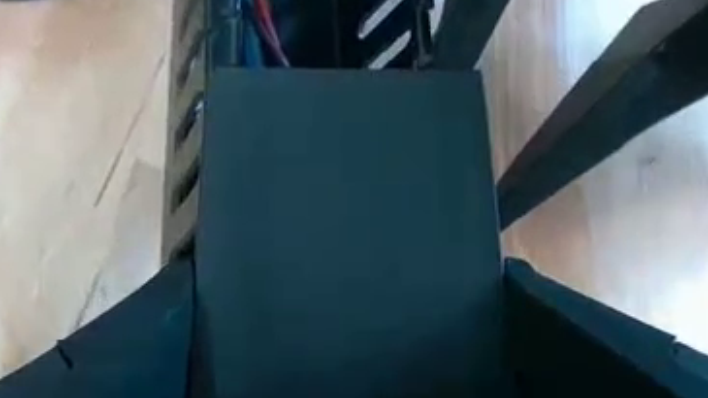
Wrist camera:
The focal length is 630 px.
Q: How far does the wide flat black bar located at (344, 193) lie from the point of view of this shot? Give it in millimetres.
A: It's roughly 104 mm from the lens.
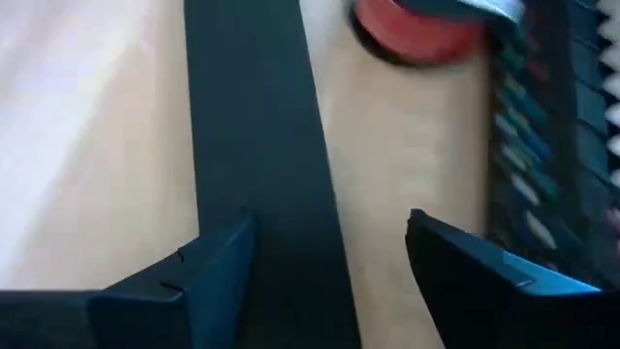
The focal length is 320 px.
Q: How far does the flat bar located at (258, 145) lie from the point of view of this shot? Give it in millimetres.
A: It's roughly 119 mm from the lens.
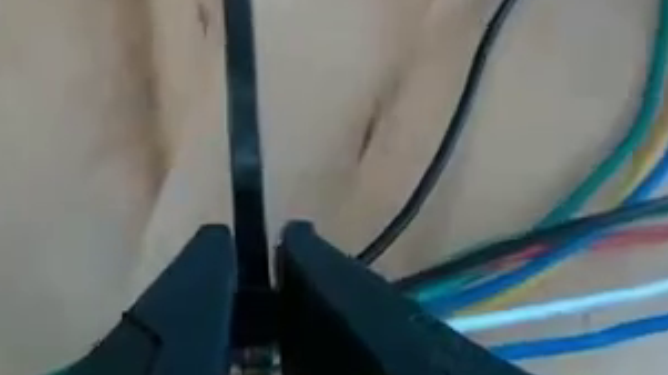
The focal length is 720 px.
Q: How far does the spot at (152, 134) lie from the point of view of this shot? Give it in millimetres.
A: It's roughly 134 mm from the lens.
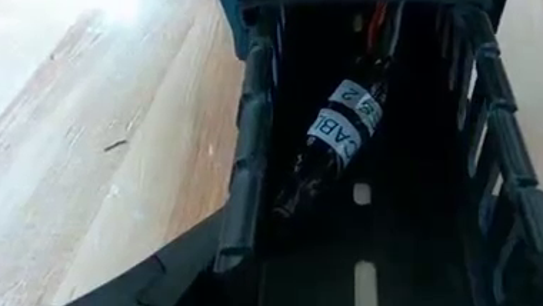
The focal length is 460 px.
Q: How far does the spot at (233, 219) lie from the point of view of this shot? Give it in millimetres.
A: It's roughly 74 mm from the lens.
